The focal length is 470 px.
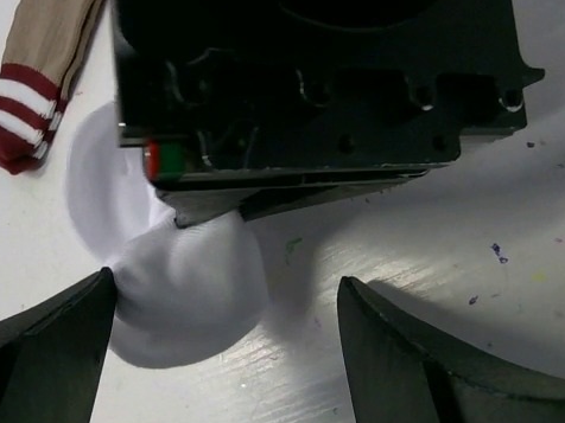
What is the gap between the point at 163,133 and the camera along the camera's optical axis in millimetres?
71

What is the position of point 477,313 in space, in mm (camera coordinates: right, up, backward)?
(58, -31, -142)

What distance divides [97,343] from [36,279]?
14.8cm

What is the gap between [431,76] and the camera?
8.4 centimetres

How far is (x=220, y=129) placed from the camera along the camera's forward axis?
0.240 feet

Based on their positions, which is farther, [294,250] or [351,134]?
[294,250]

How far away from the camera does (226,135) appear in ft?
0.241

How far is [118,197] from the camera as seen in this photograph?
0.192m

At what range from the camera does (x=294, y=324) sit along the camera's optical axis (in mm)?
169

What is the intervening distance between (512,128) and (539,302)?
63mm

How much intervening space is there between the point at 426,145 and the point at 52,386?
93mm

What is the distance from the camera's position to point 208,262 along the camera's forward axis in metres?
0.138

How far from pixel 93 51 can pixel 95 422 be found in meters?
0.197

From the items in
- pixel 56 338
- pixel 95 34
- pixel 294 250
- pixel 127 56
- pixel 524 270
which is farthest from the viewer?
pixel 95 34

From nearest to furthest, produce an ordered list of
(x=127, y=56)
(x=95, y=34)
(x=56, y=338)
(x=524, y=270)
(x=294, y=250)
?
(x=127, y=56), (x=56, y=338), (x=524, y=270), (x=294, y=250), (x=95, y=34)

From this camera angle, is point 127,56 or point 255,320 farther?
point 255,320

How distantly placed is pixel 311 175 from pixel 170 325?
0.076 m

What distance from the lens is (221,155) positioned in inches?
2.87

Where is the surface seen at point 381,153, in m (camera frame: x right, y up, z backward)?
(0.017, 0.010, -0.085)

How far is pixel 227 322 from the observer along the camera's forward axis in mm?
141

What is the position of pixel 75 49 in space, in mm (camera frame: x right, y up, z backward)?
(-115, 90, -252)

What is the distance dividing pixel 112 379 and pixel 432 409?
0.173m

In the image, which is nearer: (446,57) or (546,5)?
(446,57)
